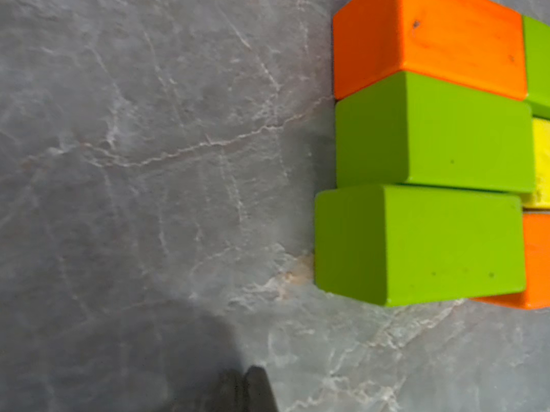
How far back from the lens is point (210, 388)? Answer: about 4 inches
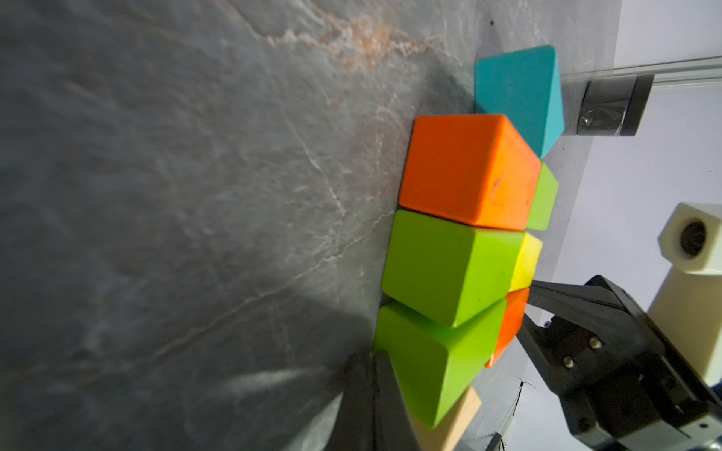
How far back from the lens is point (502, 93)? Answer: about 4 inches
